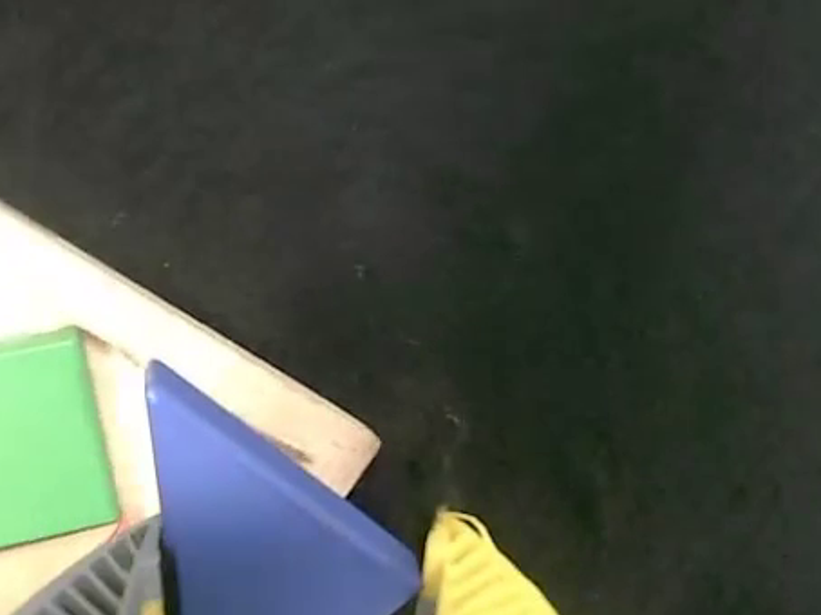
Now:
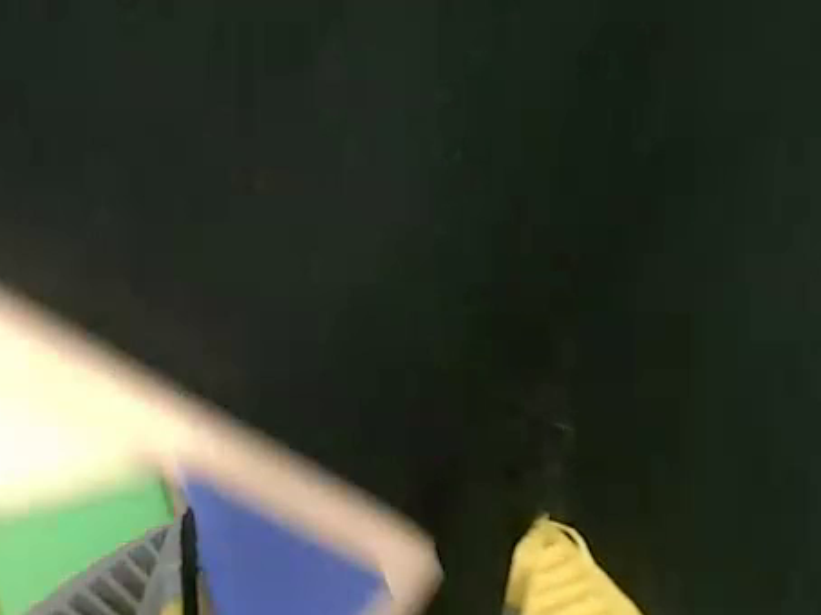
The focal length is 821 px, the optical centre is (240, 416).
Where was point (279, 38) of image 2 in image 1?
out of view
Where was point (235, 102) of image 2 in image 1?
out of view
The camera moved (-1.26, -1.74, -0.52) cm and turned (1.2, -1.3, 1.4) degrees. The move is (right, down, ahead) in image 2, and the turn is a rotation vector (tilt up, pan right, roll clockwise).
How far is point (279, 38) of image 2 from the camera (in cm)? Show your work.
Match in image 1: out of view, so can't triangulate
Depth ≈ 13.5 cm
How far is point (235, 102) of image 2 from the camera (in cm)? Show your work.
Match in image 1: out of view, so can't triangulate
Depth ≈ 13.6 cm
